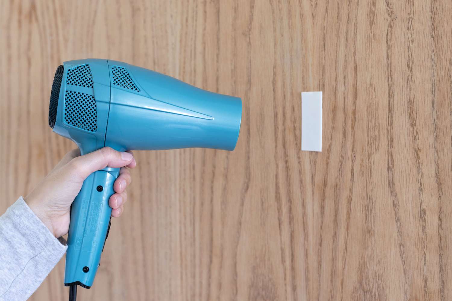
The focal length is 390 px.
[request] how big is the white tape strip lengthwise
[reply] 7.2 centimetres
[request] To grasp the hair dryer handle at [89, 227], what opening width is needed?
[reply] 4.4 centimetres
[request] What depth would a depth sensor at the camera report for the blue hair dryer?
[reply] 41.8 centimetres
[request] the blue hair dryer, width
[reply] 20.9 centimetres
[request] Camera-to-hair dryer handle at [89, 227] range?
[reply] 44.1 centimetres
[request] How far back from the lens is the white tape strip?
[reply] 47.9 centimetres
